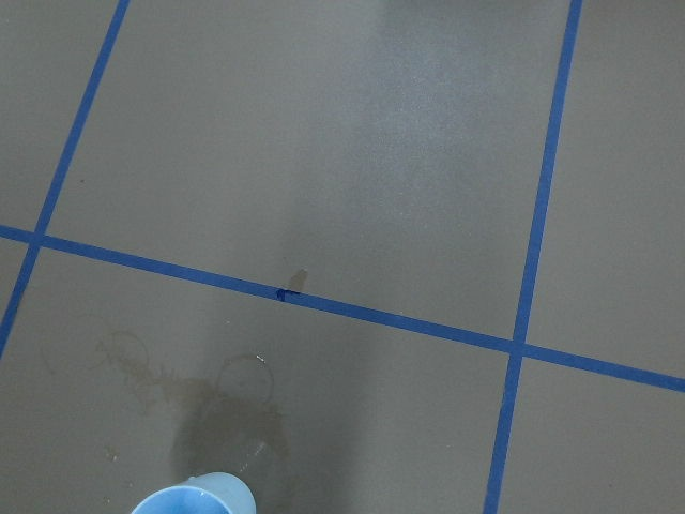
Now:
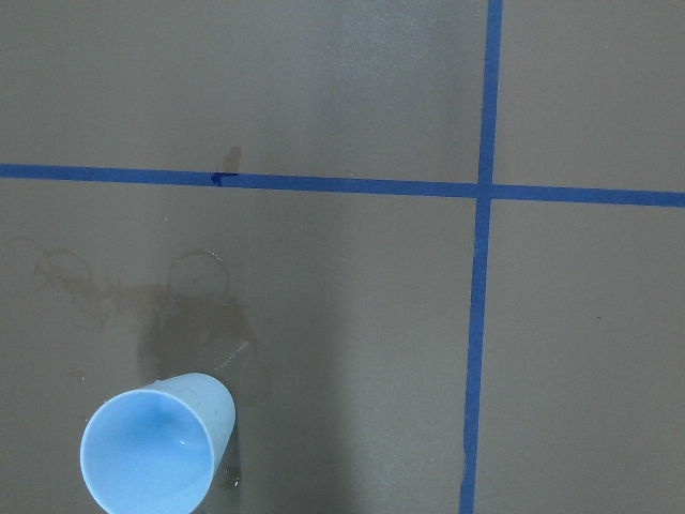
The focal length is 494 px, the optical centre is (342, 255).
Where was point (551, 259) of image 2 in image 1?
[571, 422]
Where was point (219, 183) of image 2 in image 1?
[283, 298]
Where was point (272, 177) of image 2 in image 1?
[330, 301]
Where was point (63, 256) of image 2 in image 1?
[127, 338]
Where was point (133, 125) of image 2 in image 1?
[217, 235]
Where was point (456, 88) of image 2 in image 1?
[502, 254]
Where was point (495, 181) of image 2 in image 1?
[528, 341]
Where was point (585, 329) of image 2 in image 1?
[597, 495]
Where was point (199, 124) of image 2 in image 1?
[275, 244]
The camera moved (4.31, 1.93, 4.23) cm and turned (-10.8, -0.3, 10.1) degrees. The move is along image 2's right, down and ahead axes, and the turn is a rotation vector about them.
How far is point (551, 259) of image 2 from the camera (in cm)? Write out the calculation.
Same point in image 1: (571, 422)
Lens distortion: small
Without the rotation = (571, 422) rotated by (10.8, 0.3, -10.1) degrees = (583, 283)
Shift in x = 583 − 551 = 32 px
Pixels from centre = 583 − 342 = 241 px
Depth = (focal length × move right − pixels from centre × move ahead) ÷ shift = (494 × 4.31 − 241 × 4.23) ÷ 32 = (2129.14 − 1019.43) ÷ 32 = 1109.71 ÷ 32 = 34.7 cm
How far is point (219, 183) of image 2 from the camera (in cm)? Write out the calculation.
Same point in image 1: (283, 298)
Lens distortion: small
Without the rotation = (283, 298) rotated by (10.8, 0.3, -10.1) degrees = (286, 215)
Shift in x = 286 − 219 = 67 px
Pixels from centre = 286 − 342 = -56 px
Depth = (focal length × move right − pixels from centre × move ahead) ÷ shift = (494 × 4.31 − (-56) × 4.23) ÷ 67 = (2129.14 − (-236.88)) ÷ 67 = 2366.02 ÷ 67 = 35.3 cm
